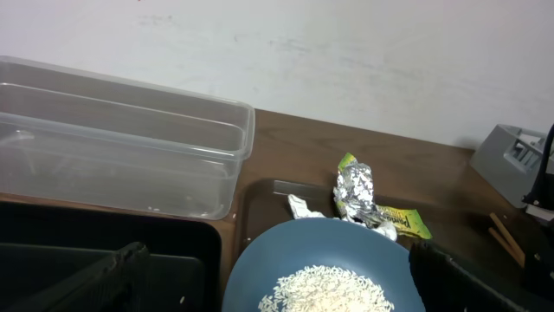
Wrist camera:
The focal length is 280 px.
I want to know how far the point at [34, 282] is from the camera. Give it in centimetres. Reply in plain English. Looks like 22.2 cm.
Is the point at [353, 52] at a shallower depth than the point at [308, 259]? no
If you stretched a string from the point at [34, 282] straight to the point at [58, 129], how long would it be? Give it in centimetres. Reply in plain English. roughly 12.5 cm
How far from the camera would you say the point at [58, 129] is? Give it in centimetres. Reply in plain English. The camera is 23.8 cm from the point at [58, 129].
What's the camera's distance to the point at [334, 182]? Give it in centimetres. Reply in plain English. Roughly 44.6 cm.
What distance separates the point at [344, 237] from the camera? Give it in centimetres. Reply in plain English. The depth is 29.0 cm.
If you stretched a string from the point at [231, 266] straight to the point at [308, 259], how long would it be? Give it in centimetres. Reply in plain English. Looks like 7.8 cm.
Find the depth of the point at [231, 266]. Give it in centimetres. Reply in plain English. It's 27.4 cm away.
